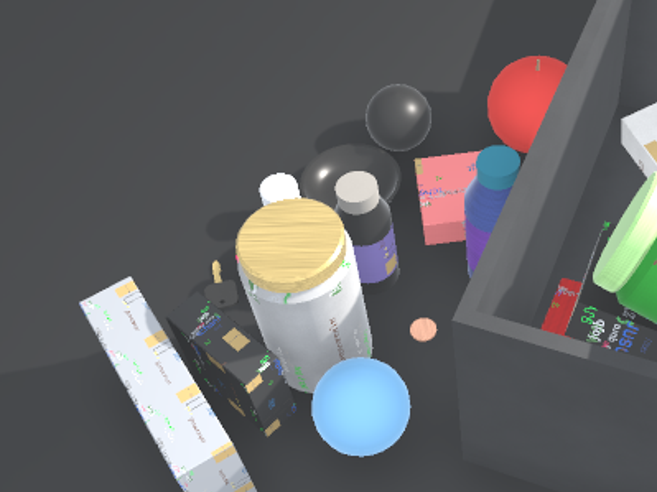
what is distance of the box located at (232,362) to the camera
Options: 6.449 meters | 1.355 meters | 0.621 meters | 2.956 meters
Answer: 0.621 meters
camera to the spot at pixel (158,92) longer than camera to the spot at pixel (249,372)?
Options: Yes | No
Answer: Yes
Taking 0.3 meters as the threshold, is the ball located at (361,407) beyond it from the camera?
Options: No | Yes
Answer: Yes
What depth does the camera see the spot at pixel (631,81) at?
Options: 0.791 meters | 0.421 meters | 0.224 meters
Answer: 0.791 meters
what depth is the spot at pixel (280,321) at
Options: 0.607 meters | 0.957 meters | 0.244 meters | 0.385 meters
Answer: 0.607 meters
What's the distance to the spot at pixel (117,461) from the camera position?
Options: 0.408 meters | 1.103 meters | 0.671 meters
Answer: 0.671 meters
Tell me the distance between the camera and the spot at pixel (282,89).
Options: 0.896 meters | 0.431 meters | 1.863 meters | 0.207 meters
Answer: 0.896 meters
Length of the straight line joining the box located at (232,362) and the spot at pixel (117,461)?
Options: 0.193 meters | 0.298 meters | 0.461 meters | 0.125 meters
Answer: 0.125 meters
